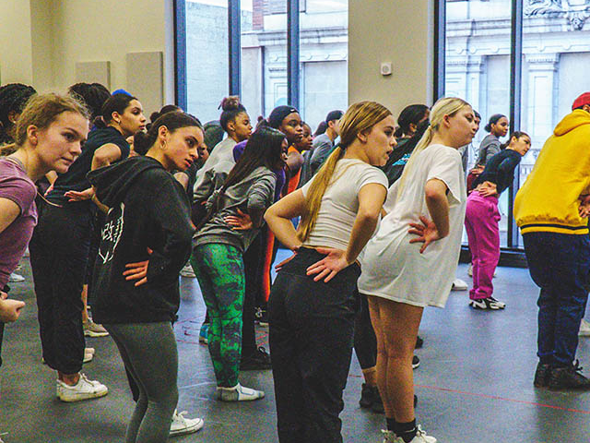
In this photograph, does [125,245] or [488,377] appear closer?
[125,245]

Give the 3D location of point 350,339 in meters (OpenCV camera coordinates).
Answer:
(0.19, 0.40, 2.85)

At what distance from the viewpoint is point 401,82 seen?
32.3 feet

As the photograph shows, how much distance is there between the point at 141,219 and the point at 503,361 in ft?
10.2

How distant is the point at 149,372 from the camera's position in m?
2.83

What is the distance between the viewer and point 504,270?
9010 millimetres

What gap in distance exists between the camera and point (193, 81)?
39.7ft

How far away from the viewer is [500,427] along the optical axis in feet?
13.0

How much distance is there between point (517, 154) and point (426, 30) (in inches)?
137

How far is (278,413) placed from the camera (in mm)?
2957

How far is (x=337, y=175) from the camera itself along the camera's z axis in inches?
116

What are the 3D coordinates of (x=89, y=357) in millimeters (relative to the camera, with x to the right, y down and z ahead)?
(-1290, 862, 5353)

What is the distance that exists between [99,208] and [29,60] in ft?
29.3

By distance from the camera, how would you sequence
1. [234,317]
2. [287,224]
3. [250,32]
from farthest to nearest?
[250,32] > [234,317] > [287,224]

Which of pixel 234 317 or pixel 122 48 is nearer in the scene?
pixel 234 317

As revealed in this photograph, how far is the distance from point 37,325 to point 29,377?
1.42 m

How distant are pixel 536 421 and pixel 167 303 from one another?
214 cm

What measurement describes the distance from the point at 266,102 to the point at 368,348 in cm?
777

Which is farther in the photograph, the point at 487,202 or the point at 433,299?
the point at 487,202

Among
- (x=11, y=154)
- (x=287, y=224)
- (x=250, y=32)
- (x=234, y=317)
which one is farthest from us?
(x=250, y=32)

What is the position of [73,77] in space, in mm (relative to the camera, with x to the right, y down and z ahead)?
(-3260, -2112, 12718)

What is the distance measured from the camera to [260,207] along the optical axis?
4378 mm

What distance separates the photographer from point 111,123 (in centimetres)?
436
